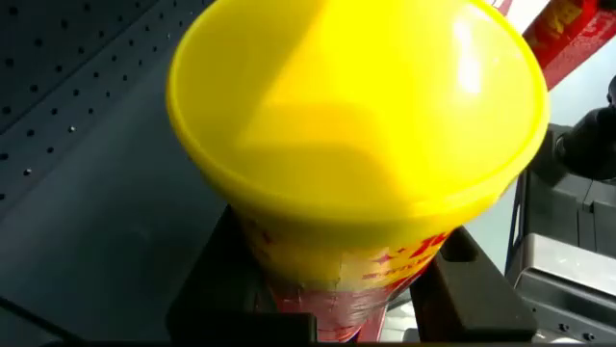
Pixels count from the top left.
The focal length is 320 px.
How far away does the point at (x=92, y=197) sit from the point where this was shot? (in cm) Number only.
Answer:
26.0
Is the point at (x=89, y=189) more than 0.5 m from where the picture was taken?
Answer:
no
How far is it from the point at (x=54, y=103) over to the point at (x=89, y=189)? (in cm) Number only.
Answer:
7.7
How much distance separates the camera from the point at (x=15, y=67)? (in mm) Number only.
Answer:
226
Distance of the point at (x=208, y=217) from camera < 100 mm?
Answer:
no
